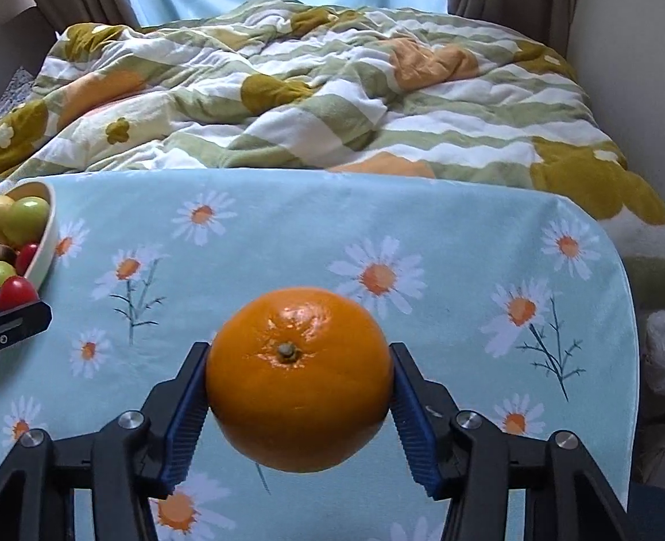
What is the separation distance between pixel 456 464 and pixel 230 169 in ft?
0.97

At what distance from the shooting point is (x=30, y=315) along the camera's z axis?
0.14 meters

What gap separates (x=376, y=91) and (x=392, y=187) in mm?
438

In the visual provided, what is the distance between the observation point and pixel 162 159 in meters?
0.55

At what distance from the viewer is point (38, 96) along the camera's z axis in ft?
2.33

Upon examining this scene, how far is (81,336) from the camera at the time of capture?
21.9 cm

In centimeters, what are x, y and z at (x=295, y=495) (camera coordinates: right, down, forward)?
(-1.7, 12.2, 16.3)

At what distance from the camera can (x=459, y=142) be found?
52.7 centimetres

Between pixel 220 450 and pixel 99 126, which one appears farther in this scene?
pixel 99 126

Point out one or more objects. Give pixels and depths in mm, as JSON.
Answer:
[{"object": "orange", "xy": [298, 379], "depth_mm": 90}]

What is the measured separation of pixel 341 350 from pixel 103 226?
28.5 centimetres

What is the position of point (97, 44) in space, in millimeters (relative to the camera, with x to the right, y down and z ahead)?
(-678, -674, 710)

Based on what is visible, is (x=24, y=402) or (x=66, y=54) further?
(x=66, y=54)

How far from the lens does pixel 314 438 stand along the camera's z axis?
88 mm

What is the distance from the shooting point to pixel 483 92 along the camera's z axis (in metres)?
0.62

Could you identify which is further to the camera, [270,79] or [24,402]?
[270,79]

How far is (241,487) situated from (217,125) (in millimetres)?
656

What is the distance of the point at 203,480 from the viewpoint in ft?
0.55
